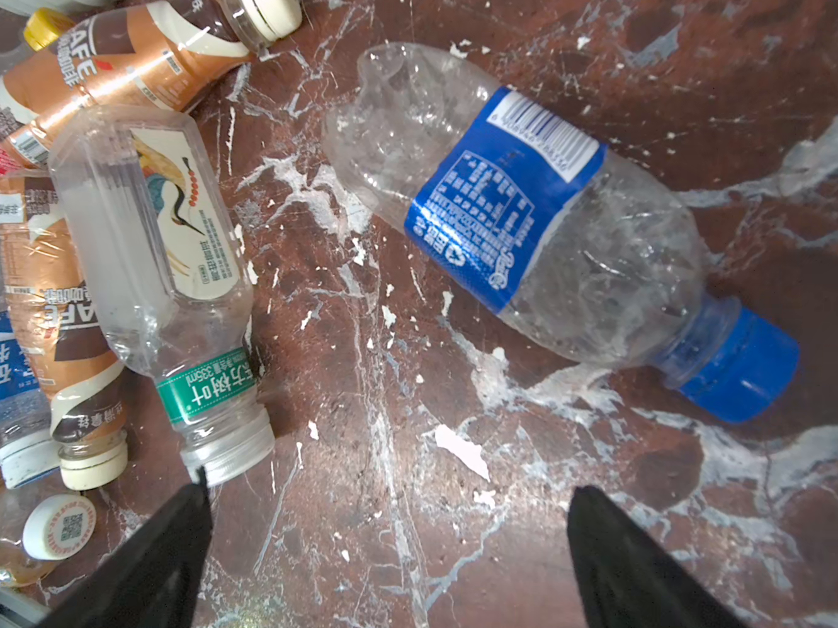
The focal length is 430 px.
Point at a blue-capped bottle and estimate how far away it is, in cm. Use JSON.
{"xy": [544, 220], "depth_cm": 13.6}
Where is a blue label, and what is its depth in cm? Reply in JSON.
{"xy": [522, 160], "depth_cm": 13.2}
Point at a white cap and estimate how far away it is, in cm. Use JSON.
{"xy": [61, 524], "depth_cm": 23.7}
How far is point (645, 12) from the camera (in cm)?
15.6
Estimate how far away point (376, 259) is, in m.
0.20
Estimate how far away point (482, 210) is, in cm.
13.0
